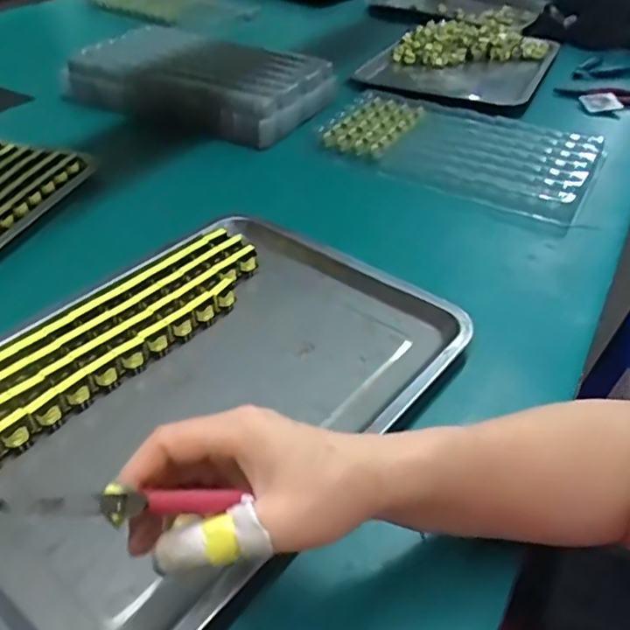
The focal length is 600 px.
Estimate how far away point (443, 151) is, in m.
0.771
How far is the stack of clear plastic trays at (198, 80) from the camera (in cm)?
88.5
